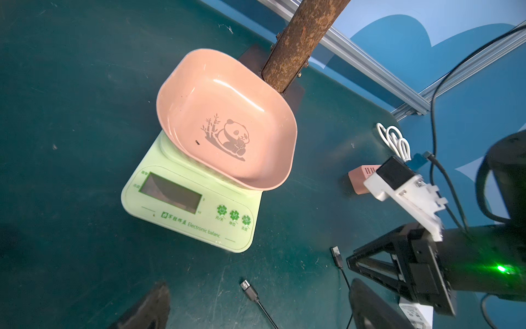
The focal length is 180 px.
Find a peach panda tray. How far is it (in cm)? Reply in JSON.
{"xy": [227, 120], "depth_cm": 22.1}
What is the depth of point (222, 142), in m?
0.21
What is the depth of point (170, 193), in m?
0.17
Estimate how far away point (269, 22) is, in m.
0.39
